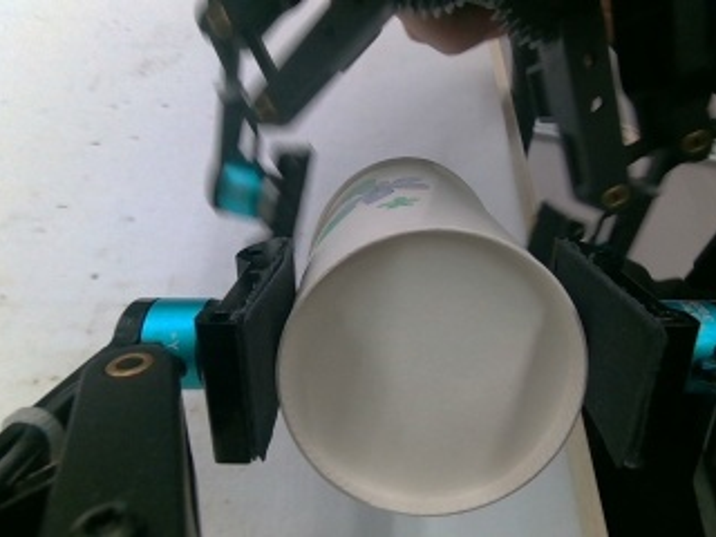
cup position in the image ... (432, 370)
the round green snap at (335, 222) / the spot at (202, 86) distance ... No round green snap in this image
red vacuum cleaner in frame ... No
